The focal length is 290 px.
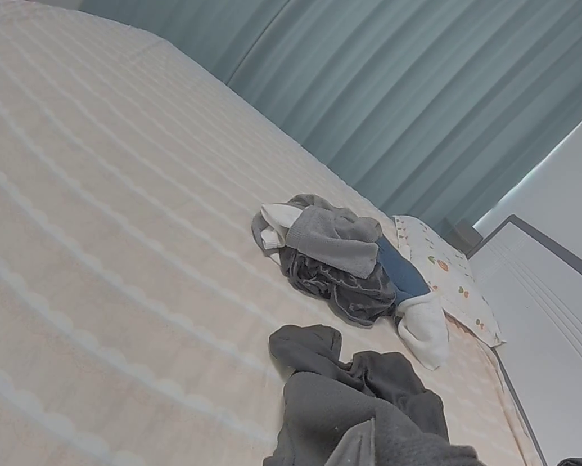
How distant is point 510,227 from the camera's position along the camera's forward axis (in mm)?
1128

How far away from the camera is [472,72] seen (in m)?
1.321

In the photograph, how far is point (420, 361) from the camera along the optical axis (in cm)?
50.7

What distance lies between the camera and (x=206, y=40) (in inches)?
67.40

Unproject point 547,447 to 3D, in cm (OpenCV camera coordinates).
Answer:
(55.5, 48.6, 37.4)

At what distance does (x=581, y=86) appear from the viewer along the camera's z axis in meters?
1.096

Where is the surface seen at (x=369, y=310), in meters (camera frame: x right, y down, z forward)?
(0.138, 0.140, 0.502)

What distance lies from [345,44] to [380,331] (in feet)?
5.190

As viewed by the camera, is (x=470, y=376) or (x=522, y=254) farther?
(x=522, y=254)

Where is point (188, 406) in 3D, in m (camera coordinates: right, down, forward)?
(-0.100, 0.148, 0.238)

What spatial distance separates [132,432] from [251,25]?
1969 millimetres

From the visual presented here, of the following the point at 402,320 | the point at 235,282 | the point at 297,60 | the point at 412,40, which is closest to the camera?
the point at 235,282

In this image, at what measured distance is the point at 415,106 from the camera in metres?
1.482

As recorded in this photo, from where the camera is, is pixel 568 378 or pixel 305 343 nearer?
pixel 305 343

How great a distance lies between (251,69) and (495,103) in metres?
1.414

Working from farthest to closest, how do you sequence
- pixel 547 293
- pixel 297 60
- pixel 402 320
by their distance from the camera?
pixel 297 60, pixel 547 293, pixel 402 320

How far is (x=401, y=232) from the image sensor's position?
1164mm

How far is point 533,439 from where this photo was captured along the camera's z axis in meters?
0.424

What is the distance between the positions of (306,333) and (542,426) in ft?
2.179

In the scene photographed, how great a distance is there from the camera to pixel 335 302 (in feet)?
1.556

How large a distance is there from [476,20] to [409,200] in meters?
1.129

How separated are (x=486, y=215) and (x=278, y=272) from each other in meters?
1.576
